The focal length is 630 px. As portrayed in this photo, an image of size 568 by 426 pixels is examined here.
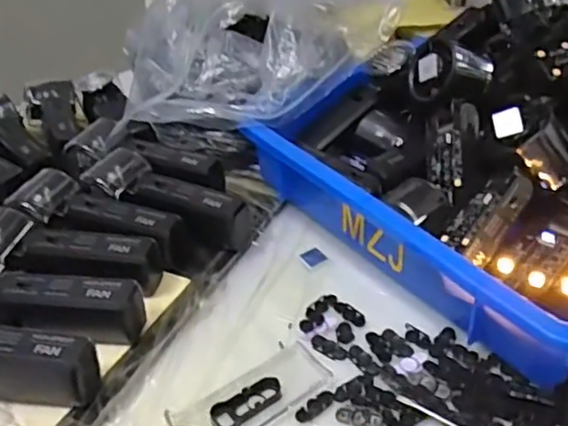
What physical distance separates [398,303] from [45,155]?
396 millimetres

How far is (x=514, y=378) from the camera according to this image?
422 mm

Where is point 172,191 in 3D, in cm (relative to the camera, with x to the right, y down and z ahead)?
(-9.8, -1.9, 55.3)

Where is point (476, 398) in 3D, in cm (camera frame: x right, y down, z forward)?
(12.7, 12.2, 41.0)

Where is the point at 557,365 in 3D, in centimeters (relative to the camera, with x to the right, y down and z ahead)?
(18.4, 10.2, 41.8)

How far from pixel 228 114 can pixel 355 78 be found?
14.9cm

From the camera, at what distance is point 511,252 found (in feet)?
1.557

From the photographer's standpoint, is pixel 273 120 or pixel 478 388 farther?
pixel 273 120

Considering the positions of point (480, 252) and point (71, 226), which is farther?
point (71, 226)

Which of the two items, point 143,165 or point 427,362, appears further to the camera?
point 143,165

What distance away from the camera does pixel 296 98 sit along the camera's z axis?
1.880 feet

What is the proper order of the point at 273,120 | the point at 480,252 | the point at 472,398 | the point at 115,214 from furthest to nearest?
the point at 273,120, the point at 115,214, the point at 480,252, the point at 472,398

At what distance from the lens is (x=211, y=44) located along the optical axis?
0.624 meters

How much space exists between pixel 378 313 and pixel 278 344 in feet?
0.264

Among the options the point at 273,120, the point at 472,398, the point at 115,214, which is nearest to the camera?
the point at 472,398

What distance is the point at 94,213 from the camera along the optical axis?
1.724ft

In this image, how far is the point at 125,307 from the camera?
0.454 metres

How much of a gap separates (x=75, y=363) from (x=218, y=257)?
0.165 meters

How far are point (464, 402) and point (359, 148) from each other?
29.8 centimetres

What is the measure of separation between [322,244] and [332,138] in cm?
12.3

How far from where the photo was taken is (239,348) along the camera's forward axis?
467 millimetres

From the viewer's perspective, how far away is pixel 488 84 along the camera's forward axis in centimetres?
55.1

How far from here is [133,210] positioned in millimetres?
531
